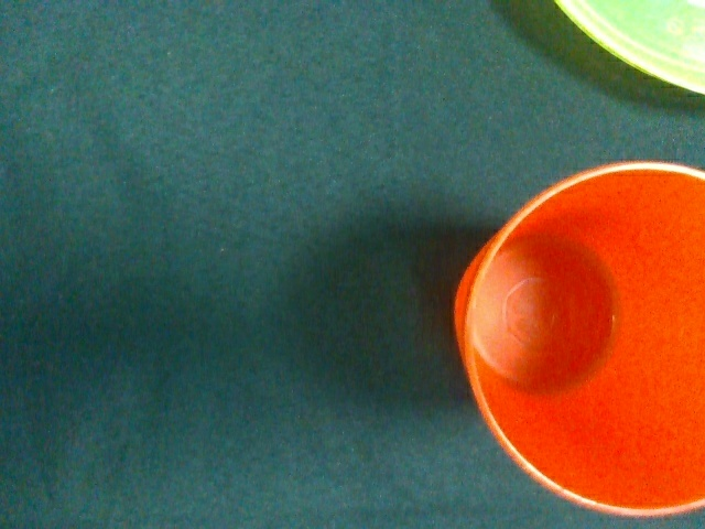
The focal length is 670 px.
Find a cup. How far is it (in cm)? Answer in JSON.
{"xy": [589, 342], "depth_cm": 22.9}
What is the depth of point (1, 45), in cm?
23.0
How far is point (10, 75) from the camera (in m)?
0.23
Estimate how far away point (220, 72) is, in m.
0.23
